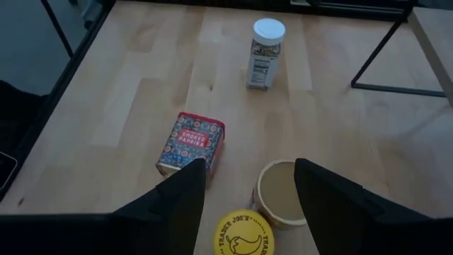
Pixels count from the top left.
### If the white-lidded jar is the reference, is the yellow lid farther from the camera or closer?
Closer

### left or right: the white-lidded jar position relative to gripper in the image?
Right

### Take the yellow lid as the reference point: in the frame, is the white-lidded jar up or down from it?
Up

